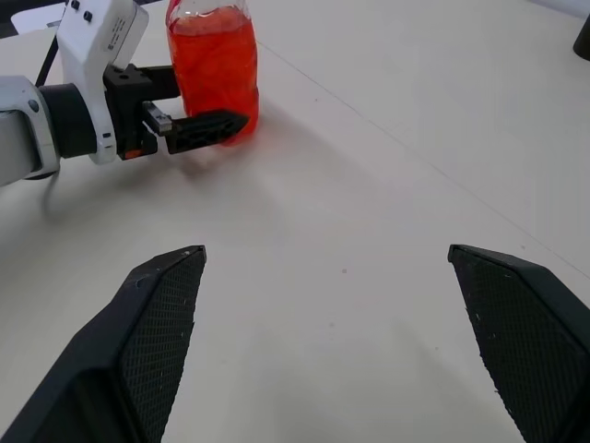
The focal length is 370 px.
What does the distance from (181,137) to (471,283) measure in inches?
9.01

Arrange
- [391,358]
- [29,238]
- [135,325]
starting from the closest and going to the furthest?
[135,325], [391,358], [29,238]

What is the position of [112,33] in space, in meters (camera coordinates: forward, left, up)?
(0.212, 0.103, 0.109)

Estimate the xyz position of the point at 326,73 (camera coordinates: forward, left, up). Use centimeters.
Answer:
(41.4, -4.3, 16.8)

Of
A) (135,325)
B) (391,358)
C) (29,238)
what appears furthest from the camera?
(29,238)

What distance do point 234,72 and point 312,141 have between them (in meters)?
0.095

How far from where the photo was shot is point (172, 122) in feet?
0.868

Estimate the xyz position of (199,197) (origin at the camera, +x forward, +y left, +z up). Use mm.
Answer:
(293, 72, 19)

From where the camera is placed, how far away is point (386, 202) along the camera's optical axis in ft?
0.935

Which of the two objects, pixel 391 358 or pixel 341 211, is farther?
pixel 341 211

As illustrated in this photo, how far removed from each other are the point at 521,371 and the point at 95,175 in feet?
1.062

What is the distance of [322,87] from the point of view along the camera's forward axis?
397 millimetres

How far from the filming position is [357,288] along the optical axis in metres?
0.238

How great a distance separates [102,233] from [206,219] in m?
0.078

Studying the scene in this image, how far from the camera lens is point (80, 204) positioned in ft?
0.951

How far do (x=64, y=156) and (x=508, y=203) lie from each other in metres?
0.325

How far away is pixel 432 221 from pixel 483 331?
197 millimetres

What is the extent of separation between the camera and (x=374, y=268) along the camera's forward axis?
24.7 cm

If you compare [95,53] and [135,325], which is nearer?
[135,325]

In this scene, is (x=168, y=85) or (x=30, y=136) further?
(x=168, y=85)

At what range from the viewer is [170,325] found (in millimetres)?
76

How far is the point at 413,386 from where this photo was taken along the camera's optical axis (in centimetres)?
19.0

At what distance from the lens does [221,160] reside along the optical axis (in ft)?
1.051
